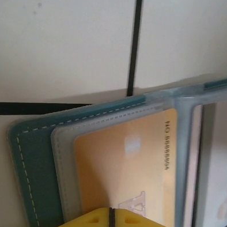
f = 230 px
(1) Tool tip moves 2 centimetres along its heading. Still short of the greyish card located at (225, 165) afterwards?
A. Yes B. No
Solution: A.
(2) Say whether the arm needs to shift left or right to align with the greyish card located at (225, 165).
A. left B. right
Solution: B.
